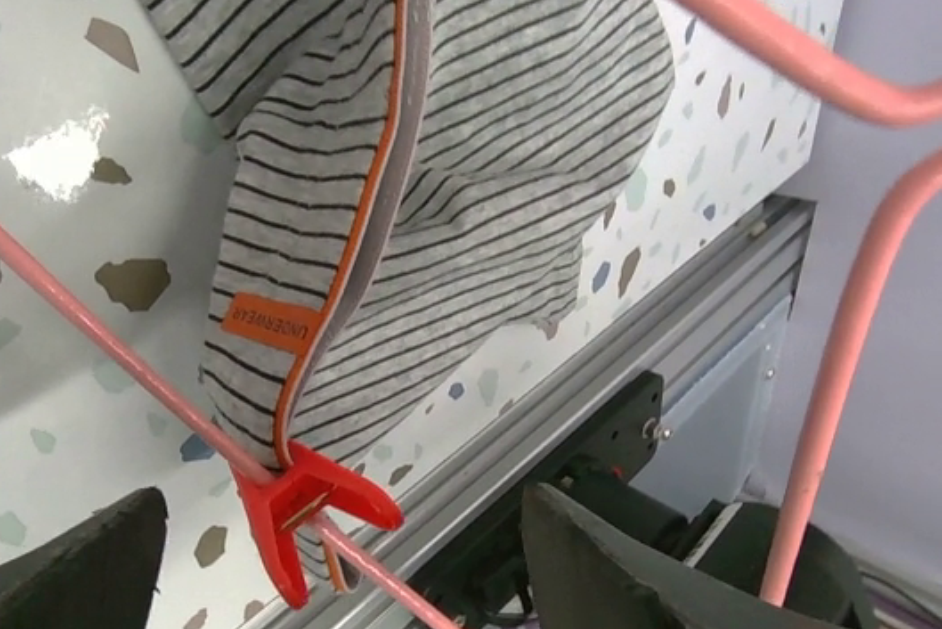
For a vector drawn from the red clip at (x=310, y=508) to the striped brief at (x=481, y=107) in image coordinates, does its horizontal component point left or right?
Answer: right
Should a planner that only sees the right half of the picture be able to grasp the red clip at (x=310, y=508)?
Answer: no
